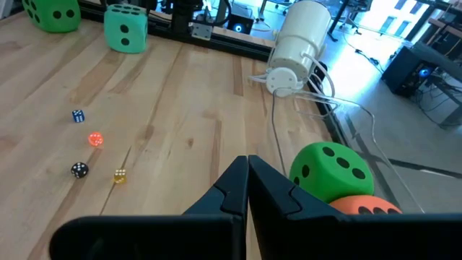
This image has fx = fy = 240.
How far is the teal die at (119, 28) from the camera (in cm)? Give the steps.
Real size ~ 8.6 cm
Endpoints: (104, 28), (146, 28)
Apparent size = 146 - 104 = 42 px
Depth = focal length * real size / apparent size = 240 * 8.6 / 42 = 49.1 cm
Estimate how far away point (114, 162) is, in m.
0.312
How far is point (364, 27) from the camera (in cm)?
406.5
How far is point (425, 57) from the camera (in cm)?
279.9
